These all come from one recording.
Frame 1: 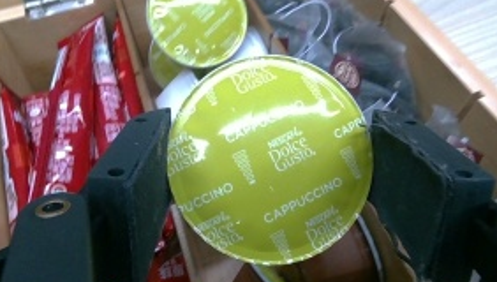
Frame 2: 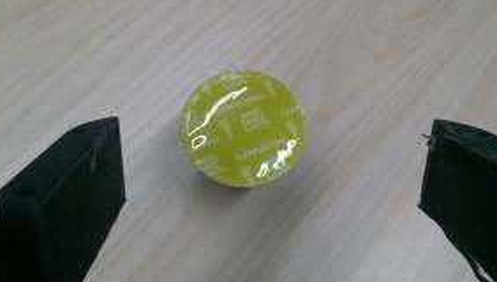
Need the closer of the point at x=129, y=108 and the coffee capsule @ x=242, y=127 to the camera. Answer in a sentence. Out of the point at x=129, y=108 and the coffee capsule @ x=242, y=127, closest to the camera is the coffee capsule @ x=242, y=127.
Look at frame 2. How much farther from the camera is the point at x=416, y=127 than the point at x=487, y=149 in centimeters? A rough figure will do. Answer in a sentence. The point at x=416, y=127 is farther from the camera than the point at x=487, y=149 by 13 cm.
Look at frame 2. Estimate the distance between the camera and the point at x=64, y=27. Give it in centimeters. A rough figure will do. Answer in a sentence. Looking through the camera, the point at x=64, y=27 is about 22 cm away.
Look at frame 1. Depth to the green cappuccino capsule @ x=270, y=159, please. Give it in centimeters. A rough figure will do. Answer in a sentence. The green cappuccino capsule @ x=270, y=159 is at a depth of 9 cm.
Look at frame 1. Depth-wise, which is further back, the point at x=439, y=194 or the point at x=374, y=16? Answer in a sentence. Of the point at x=439, y=194 and the point at x=374, y=16, the one farther from the camera is the point at x=374, y=16.
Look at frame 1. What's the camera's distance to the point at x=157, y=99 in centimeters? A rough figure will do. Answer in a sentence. The image puts the point at x=157, y=99 at a depth of 22 cm.
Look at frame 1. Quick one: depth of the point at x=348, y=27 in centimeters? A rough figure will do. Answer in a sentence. The depth of the point at x=348, y=27 is 21 cm.
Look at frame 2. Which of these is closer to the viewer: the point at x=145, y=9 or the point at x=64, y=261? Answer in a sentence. Of the point at x=145, y=9 and the point at x=64, y=261, the one in front from the camera's view is the point at x=64, y=261.
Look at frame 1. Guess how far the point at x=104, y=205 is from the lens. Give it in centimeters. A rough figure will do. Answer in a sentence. From where the picture was taken, the point at x=104, y=205 is about 7 cm away.
